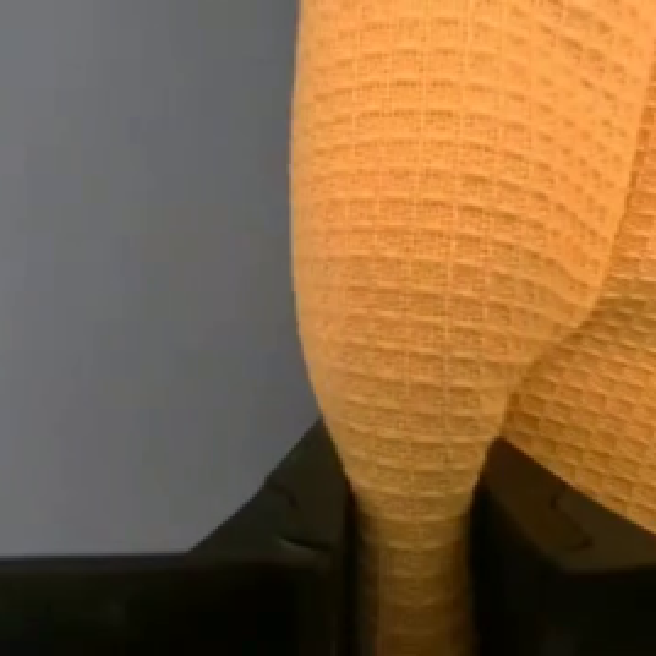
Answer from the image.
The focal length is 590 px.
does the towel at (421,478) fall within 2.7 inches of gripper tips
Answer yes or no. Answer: yes
